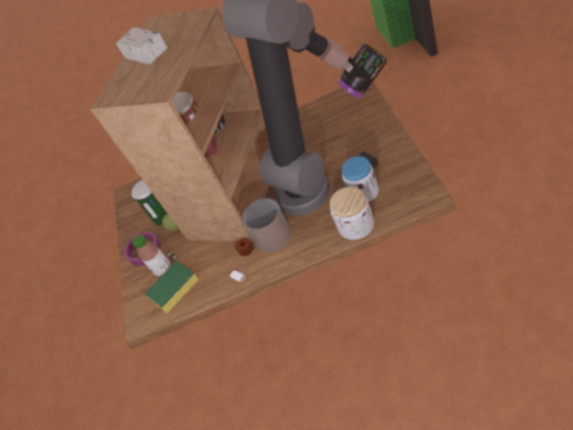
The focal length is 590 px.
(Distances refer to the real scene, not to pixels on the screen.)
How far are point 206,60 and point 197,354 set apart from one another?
113.6cm

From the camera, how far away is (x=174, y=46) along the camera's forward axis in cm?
123.4

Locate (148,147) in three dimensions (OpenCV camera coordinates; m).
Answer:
(-0.288, -0.140, 1.240)

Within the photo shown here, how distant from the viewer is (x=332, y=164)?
1.519 metres

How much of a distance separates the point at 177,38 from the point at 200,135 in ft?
0.686

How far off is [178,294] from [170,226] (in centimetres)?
20.7

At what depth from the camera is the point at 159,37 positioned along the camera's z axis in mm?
1213

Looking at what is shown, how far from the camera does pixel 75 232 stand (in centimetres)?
275.4

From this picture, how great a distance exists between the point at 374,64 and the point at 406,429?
1041 mm

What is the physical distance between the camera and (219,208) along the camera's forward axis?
1.361 meters

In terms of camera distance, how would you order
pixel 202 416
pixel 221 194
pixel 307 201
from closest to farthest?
1. pixel 221 194
2. pixel 307 201
3. pixel 202 416

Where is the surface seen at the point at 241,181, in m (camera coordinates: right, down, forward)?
(-0.118, -0.088, 1.571)

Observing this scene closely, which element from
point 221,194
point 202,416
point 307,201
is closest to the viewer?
point 221,194

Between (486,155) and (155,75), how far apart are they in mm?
1494

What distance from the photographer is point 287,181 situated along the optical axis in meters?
1.368

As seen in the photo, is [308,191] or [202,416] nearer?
[308,191]

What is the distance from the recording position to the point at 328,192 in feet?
4.756

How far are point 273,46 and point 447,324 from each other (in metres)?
1.128

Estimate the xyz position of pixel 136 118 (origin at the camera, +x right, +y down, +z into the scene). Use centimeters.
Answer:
(-29.7, -19.1, 117.1)

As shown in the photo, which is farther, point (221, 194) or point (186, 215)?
point (186, 215)

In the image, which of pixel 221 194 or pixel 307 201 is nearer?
pixel 221 194

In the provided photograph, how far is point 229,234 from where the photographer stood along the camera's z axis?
144.3cm

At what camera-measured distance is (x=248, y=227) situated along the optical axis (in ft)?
4.440
